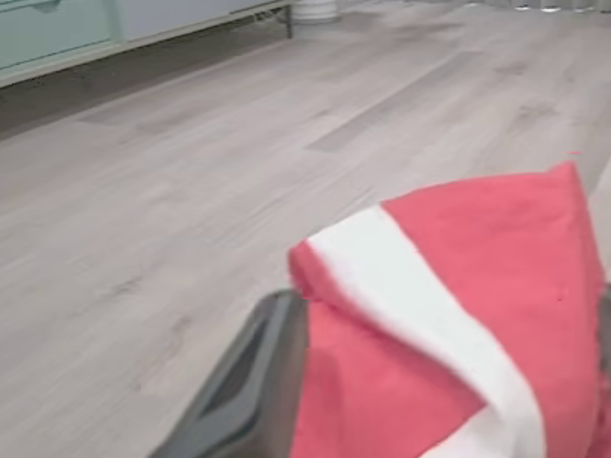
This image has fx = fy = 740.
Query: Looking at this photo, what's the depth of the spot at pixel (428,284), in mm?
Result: 252 mm
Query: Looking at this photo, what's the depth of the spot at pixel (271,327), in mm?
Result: 98 mm
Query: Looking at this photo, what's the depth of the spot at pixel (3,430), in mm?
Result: 992 mm
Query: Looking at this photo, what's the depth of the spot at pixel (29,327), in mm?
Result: 1214 mm
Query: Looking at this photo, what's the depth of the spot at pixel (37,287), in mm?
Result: 1333 mm
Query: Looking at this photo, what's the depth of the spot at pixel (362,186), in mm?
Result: 1613 mm
